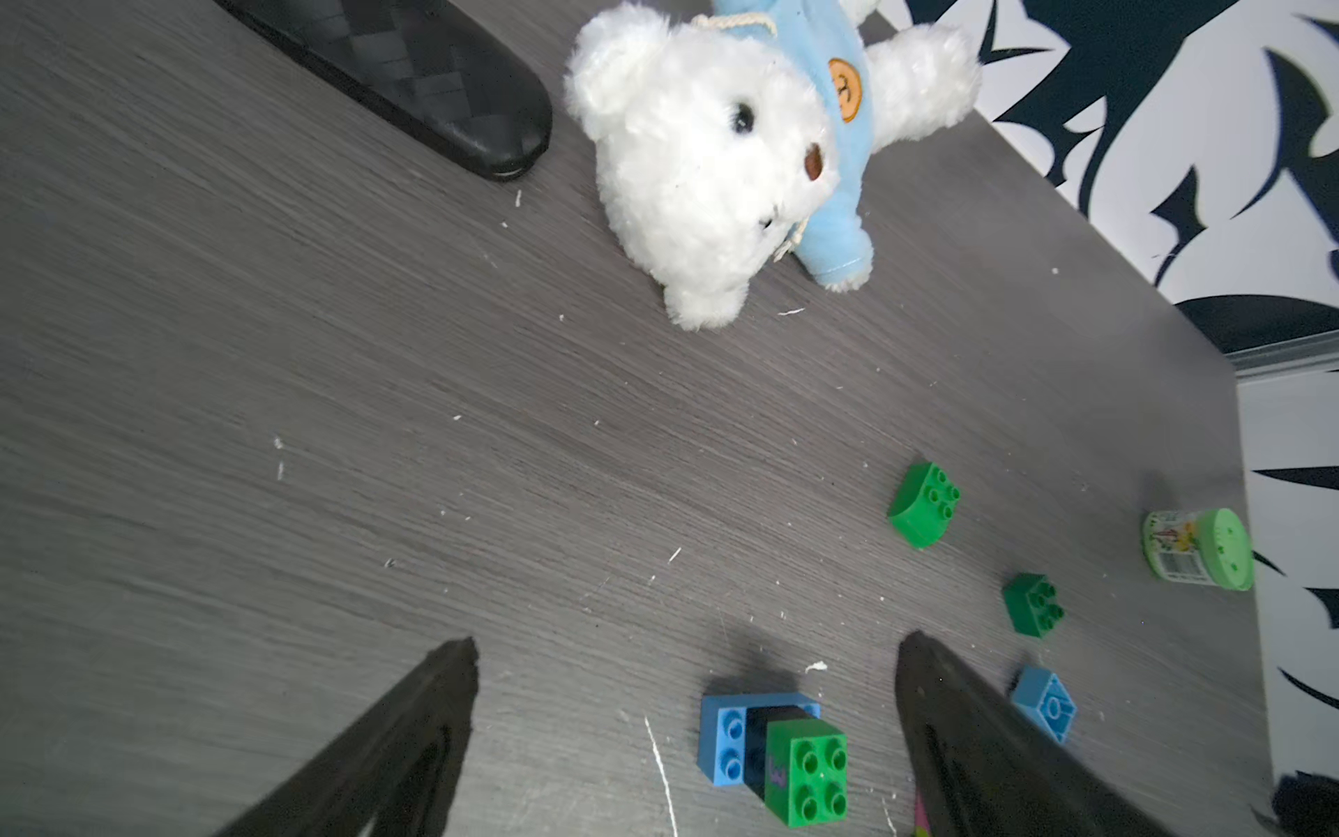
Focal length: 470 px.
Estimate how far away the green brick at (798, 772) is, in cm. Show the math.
True span ≈ 3.5 cm
Opposite edges: (765, 773), (845, 772)
Span in pixels = √((845 − 765)² + (773 − 772)²) = 80 px
Depth = focal length × true span ÷ span in pixels = 470 × 3.5 ÷ 80 = 20.6 cm
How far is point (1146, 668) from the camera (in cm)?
41.9
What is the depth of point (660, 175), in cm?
20.9
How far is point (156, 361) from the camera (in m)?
0.186
